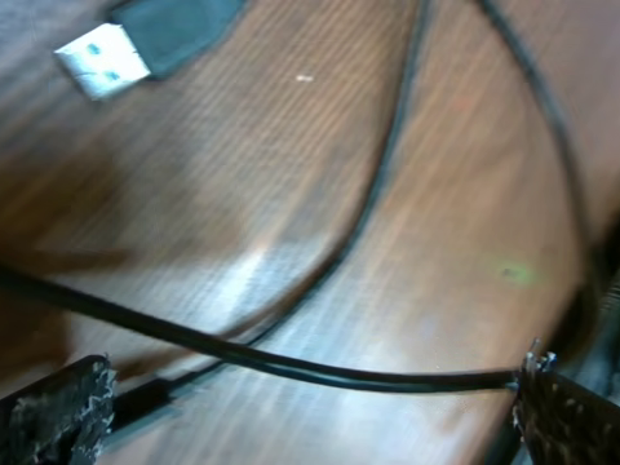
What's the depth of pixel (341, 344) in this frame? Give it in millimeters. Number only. 157
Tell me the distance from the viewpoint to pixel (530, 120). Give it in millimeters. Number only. 194
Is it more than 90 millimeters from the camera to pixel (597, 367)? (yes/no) yes
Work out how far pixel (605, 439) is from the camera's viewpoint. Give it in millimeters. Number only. 66
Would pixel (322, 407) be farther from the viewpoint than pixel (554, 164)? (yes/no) no
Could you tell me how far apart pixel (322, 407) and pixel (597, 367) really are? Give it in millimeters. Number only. 176
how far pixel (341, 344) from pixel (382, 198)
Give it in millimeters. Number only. 56
